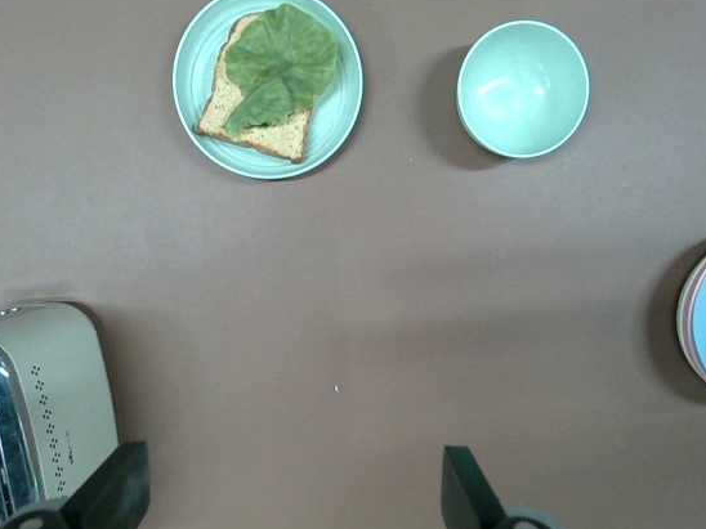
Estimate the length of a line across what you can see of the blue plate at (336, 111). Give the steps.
Actual span ≈ 19.9 cm
Opposite edges: (173, 81), (362, 81)
Span in the image = 362 − 173 = 189 px
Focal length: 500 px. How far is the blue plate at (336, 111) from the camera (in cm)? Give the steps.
Depth = focal length × actual span ÷ span in the image = 500 × 19.9 ÷ 189 = 52.6 cm
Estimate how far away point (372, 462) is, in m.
0.588
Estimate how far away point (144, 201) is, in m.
0.549
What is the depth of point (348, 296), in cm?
56.7
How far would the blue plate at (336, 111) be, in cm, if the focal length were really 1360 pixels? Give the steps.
Depth = focal length × actual span ÷ span in the image = 1360 × 19.9 ÷ 189 = 143.2 cm
